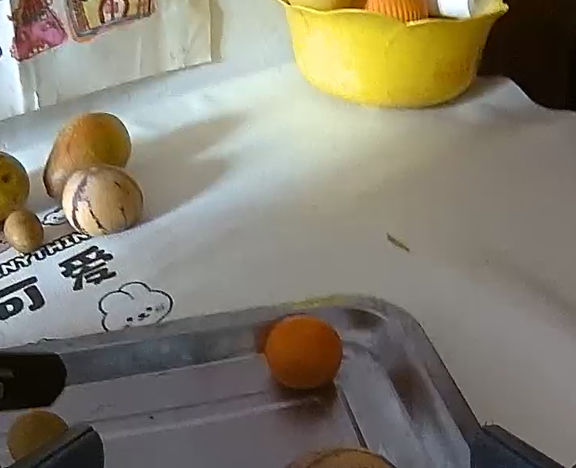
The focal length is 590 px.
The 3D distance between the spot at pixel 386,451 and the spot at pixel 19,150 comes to 40.2 centimetres.
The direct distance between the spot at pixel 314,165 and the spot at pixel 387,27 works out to 12.2 centimetres.
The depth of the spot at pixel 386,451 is 23.2 centimetres.
